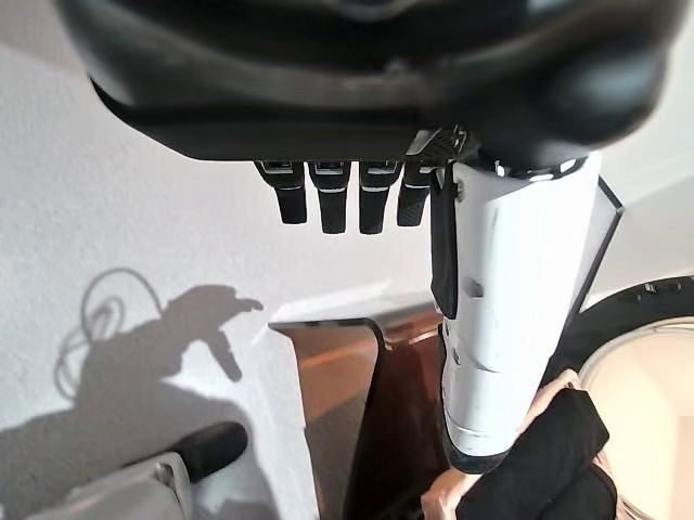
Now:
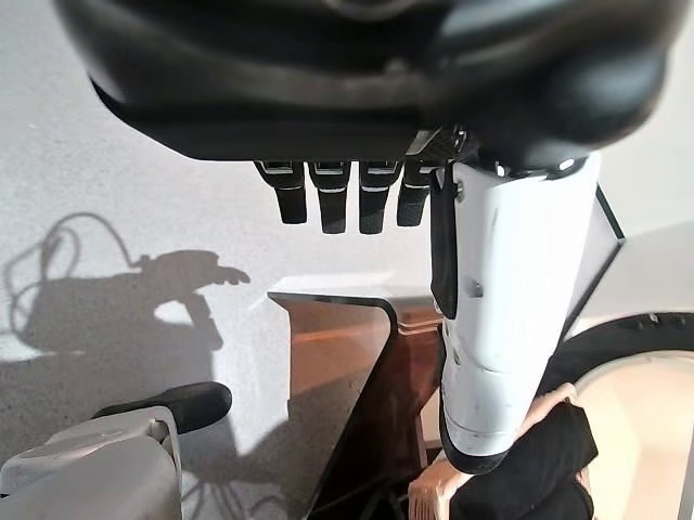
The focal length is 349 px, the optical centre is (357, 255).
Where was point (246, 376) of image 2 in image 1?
[258, 410]
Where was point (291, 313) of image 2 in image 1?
[294, 340]
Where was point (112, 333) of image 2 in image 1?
[119, 388]
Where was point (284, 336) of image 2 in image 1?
[291, 364]
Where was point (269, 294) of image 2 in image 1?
[270, 325]
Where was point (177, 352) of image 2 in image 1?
[186, 397]
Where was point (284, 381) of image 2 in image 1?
[297, 410]
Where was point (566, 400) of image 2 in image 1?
[569, 386]
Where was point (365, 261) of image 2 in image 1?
[361, 276]
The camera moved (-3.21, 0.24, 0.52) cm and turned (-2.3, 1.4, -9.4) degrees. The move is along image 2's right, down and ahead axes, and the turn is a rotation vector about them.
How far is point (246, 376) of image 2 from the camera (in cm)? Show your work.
Same point in image 1: (258, 410)
Lens distortion: small
With the camera's turn undone = (258, 410) rotated by (2.3, -1.4, 9.4) degrees = (228, 376)
Parallax in x = 228 - 246 = -18 px
Pixels from centre = 228 - 357 = -129 px
Depth = (focal length × move right - pixels from centre × move ahead) / parallax = (349 × (-3.21) - (-129) × 0.52) / (-18) = (-1120.29 - (-67.08)) / (-18) = -1053.21 / (-18) = 58.5 cm
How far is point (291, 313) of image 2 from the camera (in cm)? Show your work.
Same point in image 1: (294, 340)
Lens distortion: small
With the camera's turn undone = (294, 340) rotated by (2.3, -1.4, 9.4) degrees = (274, 314)
Parallax in x = 274 - 291 = -17 px
Pixels from centre = 274 - 357 = -83 px
Depth = (focal length × move right - pixels from centre × move ahead) / parallax = (349 × (-3.21) - (-83) × 0.52) / (-17) = (-1120.29 - (-43.16)) / (-17) = -1077.13 / (-17) = 63.4 cm
